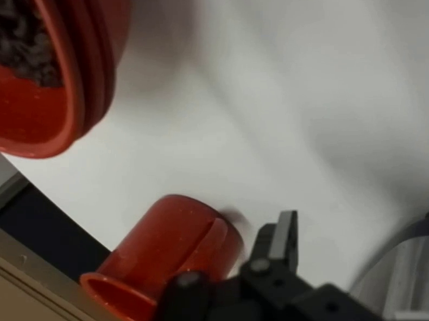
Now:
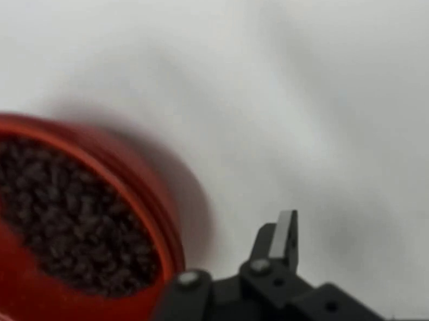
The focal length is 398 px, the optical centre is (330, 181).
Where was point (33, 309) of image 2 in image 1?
out of view
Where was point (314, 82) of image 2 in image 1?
out of view
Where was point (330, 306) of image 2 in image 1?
on the gripper
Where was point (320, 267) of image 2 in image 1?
[360, 90]
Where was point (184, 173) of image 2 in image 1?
out of view
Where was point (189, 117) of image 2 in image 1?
out of view
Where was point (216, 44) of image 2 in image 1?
out of view
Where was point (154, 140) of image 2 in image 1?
out of view
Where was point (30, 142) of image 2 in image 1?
out of view
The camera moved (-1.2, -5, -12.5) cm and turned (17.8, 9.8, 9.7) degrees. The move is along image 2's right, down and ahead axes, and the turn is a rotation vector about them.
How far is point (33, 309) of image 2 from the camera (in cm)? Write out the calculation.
In image 1: out of view, so can't triangulate
Depth ≈ 29.1 cm
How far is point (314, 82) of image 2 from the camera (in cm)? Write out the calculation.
In image 1: out of view, so can't triangulate
Depth ≈ 24.1 cm
